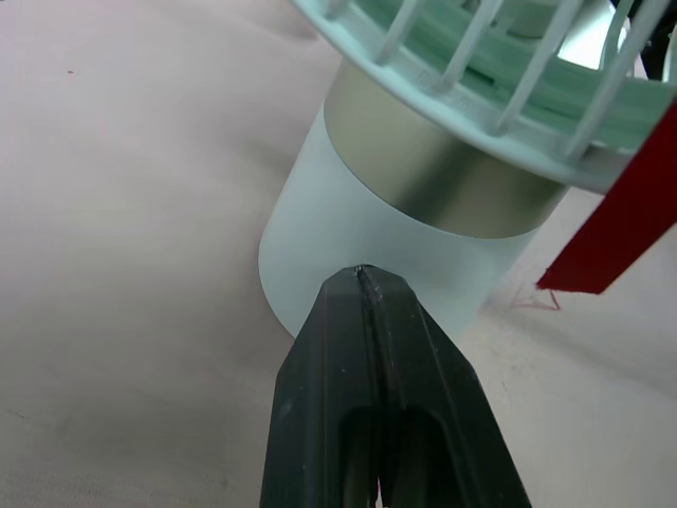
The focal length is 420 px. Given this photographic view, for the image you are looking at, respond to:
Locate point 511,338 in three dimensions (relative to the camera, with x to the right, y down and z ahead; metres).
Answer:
(0.069, 0.034, 0.165)

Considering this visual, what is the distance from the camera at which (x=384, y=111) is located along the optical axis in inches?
3.29

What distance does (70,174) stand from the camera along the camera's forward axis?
14.7cm

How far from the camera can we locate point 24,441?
0.325 feet

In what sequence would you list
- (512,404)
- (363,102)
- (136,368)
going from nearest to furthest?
1. (363,102)
2. (136,368)
3. (512,404)

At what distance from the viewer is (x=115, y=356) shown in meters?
0.12

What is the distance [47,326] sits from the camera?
115 millimetres

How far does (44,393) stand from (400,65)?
0.377 ft

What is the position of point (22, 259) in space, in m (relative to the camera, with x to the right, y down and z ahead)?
(-0.095, 0.002, 0.124)

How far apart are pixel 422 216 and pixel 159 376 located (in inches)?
3.32

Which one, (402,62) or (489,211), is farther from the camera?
(489,211)

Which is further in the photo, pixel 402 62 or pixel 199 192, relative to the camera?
pixel 199 192

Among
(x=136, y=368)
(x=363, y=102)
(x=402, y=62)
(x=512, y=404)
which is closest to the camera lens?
(x=402, y=62)

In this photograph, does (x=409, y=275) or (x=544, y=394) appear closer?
(x=409, y=275)

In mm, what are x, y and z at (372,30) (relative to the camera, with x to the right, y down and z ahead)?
(5, -34, 63)

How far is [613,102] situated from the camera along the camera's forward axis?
0.06 metres

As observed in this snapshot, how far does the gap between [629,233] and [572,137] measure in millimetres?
20

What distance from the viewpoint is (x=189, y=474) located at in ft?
0.34

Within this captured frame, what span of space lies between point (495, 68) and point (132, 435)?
115mm

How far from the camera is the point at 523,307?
0.582 ft

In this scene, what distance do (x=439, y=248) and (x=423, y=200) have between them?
0.045ft

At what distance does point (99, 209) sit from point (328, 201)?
0.294 feet

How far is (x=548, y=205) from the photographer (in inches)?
3.73
